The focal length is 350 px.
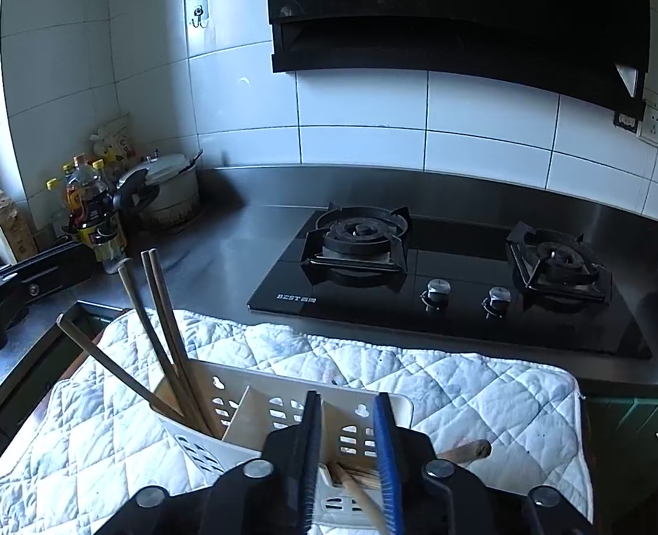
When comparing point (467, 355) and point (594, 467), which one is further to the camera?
point (467, 355)

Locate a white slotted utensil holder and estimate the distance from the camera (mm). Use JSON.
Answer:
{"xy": [253, 412], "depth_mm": 264}

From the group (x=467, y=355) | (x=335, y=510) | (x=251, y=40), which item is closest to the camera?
(x=335, y=510)

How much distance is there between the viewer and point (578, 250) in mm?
633

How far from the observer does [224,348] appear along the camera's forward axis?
48.1cm

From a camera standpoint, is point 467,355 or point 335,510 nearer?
point 335,510

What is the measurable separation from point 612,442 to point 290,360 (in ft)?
2.049

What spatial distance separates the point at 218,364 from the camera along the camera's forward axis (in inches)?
10.50

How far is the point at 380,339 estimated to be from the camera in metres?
0.515

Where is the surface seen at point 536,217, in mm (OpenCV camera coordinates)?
(530, -146, 797)

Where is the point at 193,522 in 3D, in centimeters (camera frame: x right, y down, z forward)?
(-3.3, 5.8, 6.2)

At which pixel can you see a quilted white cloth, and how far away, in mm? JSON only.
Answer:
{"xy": [459, 383], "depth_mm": 400}

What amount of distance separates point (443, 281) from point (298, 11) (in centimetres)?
67.1

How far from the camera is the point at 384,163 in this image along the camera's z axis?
34.85 inches

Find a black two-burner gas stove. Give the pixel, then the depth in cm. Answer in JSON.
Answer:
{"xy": [447, 269], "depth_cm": 67.3}

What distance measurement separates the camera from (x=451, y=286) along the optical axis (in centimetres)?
62.2

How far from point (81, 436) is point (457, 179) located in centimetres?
91.7

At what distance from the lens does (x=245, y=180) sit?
38.63 inches

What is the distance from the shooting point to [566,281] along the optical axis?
582 millimetres

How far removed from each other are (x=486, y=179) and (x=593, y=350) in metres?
0.497
